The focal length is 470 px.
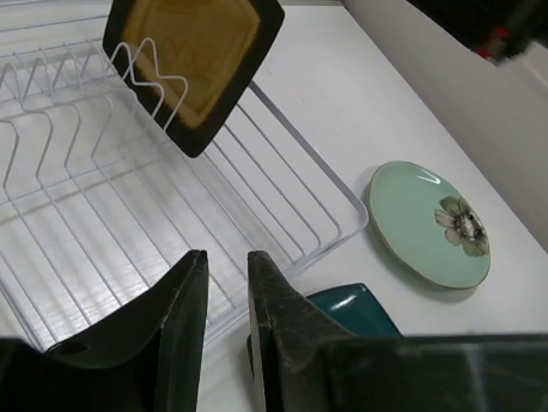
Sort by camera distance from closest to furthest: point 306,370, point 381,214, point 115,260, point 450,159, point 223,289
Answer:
point 306,370, point 115,260, point 223,289, point 381,214, point 450,159

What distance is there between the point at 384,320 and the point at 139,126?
35.1 centimetres

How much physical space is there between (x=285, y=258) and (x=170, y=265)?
0.135 meters

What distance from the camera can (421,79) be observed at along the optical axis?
2.975 ft

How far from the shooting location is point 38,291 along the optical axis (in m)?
0.385

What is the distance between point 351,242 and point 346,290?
8.8 centimetres

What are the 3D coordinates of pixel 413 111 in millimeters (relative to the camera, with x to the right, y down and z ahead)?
(242, -164, 832)

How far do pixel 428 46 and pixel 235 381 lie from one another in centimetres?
72.1

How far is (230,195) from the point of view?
54.4 cm

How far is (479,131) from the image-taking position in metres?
0.851

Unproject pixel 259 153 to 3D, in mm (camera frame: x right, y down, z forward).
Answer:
(-20, -67, 602)

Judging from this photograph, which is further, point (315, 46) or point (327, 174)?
point (315, 46)

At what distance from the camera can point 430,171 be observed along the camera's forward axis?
71.0cm

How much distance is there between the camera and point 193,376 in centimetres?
11.0

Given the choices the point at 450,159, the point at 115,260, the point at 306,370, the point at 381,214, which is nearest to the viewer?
the point at 306,370

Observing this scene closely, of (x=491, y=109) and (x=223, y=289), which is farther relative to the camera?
(x=491, y=109)

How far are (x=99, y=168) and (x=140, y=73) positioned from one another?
0.392ft

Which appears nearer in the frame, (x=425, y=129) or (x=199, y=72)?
(x=199, y=72)

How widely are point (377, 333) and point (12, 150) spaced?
0.417 metres

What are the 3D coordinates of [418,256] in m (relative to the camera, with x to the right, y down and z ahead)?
(0.184, 0.065, 0.614)

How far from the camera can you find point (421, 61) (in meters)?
0.899

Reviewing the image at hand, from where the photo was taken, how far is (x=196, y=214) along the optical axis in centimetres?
50.6

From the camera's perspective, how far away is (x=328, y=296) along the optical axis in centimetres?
49.8
